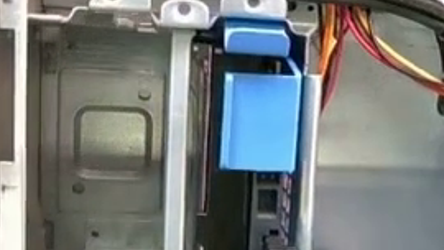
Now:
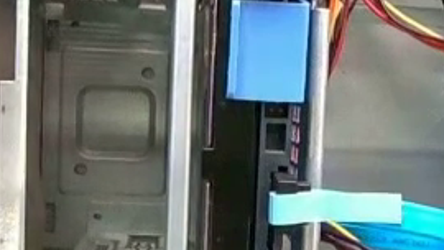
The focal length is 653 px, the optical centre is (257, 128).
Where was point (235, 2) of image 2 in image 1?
[229, 77]
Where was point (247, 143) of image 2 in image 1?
[239, 207]
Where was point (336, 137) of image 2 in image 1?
[330, 156]
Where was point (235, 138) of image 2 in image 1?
[228, 203]
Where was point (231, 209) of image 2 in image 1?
out of view
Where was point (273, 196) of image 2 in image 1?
out of view
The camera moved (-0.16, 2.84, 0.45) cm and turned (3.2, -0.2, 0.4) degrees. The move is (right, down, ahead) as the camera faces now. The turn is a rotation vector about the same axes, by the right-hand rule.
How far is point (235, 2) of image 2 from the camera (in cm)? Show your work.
In image 1: (229, 77)
Lens distortion: small
Corrected for the turn = (229, 77) rotated by (-3.2, 0.2, -0.4) degrees = (231, 114)
Shift in y = 114 - 2 = 112 px
Pixels from centre = 114 - 128 = -14 px
Depth = (focal length * move down - pixels from centre * move ahead) / shift = (653 * 2.84 - (-14) * 0.45) / 112 = (1854.52 - (-6.3)) / 112 = 1860.82 / 112 = 16.6 cm
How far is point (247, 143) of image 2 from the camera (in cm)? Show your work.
In image 1: (239, 207)
Lens distortion: small
Corrected for the turn = (239, 207) rotated by (-3.2, 0.2, -0.4) degrees = (242, 244)
Shift in y = 244 - 143 = 101 px
Pixels from centre = 244 - 128 = 116 px
Depth = (focal length * move down - pixels from centre * move ahead) / shift = (653 * 2.84 - 116 * 0.45) / 101 = (1854.52 - 52.2) / 101 = 1802.32 / 101 = 17.8 cm
